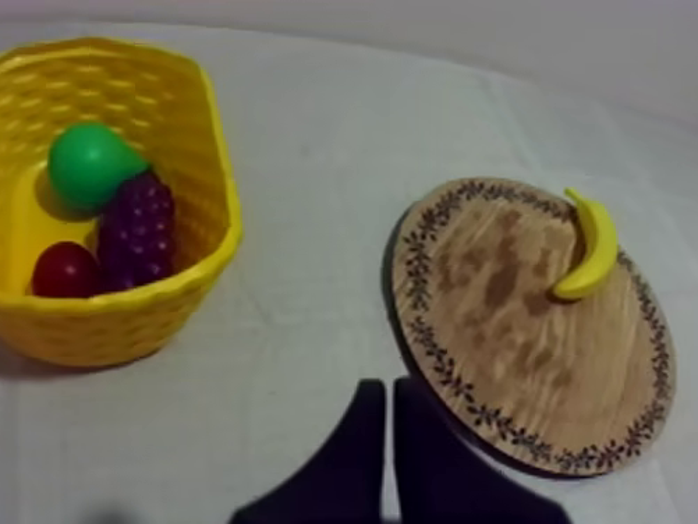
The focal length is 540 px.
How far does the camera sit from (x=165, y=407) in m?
0.320

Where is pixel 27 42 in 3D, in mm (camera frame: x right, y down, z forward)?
(-367, -247, 493)

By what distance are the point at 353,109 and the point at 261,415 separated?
0.343m

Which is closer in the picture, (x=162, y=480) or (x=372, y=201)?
(x=162, y=480)

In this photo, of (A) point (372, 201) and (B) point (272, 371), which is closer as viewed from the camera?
(B) point (272, 371)

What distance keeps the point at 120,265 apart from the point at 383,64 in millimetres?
438

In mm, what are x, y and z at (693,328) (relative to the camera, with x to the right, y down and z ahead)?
(361, 70, 481)

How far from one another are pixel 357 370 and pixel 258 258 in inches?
4.51

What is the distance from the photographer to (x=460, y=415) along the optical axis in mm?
358

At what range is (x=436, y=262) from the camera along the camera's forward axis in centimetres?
43.6

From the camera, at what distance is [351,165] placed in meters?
0.497

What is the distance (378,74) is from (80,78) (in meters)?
0.352

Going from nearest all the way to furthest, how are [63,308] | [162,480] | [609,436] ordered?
[63,308] → [162,480] → [609,436]

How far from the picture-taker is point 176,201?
0.375 m

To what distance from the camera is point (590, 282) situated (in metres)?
0.453

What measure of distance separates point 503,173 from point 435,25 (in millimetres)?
243

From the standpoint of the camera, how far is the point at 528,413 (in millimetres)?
371

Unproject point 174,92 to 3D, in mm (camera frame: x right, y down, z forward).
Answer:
(-131, -126, 376)

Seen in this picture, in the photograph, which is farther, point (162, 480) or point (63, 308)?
point (162, 480)

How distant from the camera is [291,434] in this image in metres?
0.330

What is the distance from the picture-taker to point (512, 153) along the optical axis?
57.4cm

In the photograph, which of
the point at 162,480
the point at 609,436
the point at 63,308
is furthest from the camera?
the point at 609,436

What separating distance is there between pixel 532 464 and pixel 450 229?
0.212m
